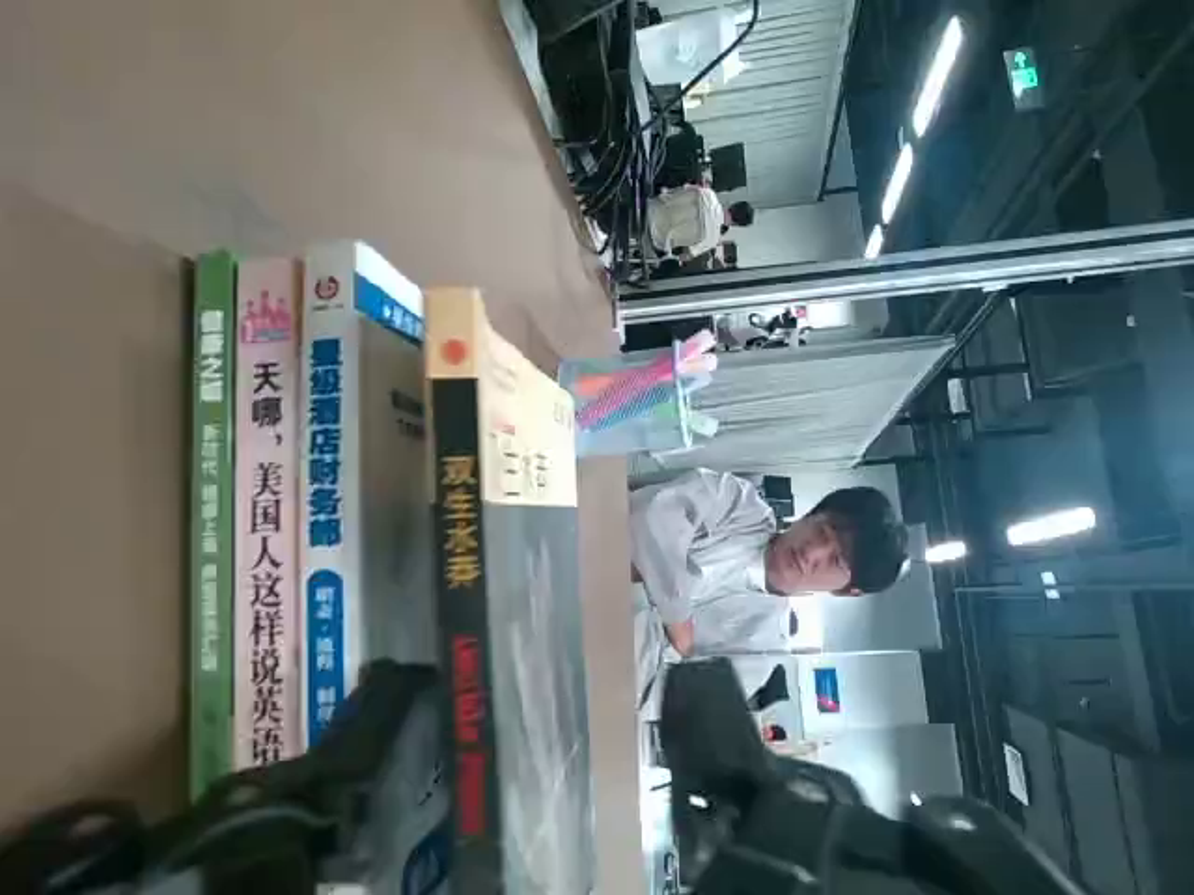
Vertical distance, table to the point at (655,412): 7.4 cm.
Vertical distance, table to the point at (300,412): 3.1 cm.
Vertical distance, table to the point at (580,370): 1.6 cm.
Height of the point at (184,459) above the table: 0.0 cm.
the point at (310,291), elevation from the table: 3.5 cm.
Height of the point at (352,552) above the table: 4.4 cm.
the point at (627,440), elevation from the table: 4.8 cm.
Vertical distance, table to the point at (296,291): 3.0 cm.
